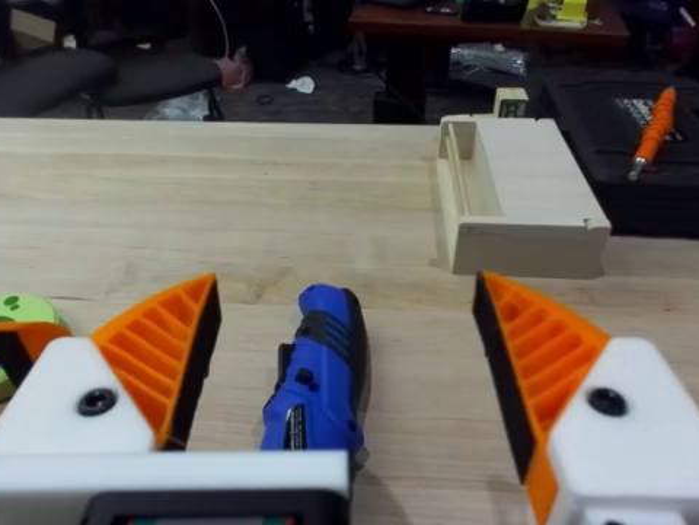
### Going by depth from the camera, is point (492, 398) the nearer one relative to point (395, 153)?
Options: Yes | No
Yes

### Distance of point (335, 177) from the lens?
Options: 549 millimetres | 219 millimetres | 347 millimetres
549 millimetres

### Calculate the distance from point (395, 153) to point (335, 177).
Options: 51 millimetres | 82 millimetres
82 millimetres

### Point (86, 34) vs point (166, 196): is the first one farther from the camera?
Options: Yes | No
Yes

### From the camera's point of view, is point (168, 194) more than 300 millimetres away?
Options: Yes | No
Yes

### Please tell me the depth of point (356, 311) as seen from the camera.
Options: 360 millimetres | 622 millimetres
360 millimetres

